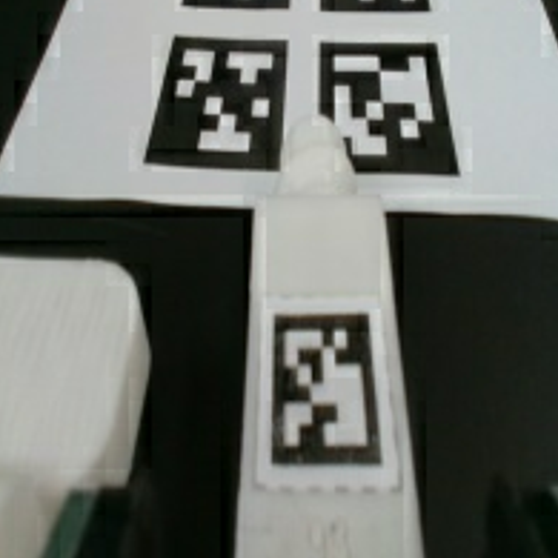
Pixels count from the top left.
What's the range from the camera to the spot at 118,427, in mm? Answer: It's roughly 96 millimetres from the lens.
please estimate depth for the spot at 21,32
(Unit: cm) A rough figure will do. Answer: About 20 centimetres.
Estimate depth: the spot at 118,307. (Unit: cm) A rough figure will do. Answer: 11 centimetres, roughly.
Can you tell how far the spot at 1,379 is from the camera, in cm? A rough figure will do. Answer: Around 10 centimetres.
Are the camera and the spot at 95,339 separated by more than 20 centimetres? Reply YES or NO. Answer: NO
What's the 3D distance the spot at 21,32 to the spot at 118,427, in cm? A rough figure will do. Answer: About 15 centimetres.
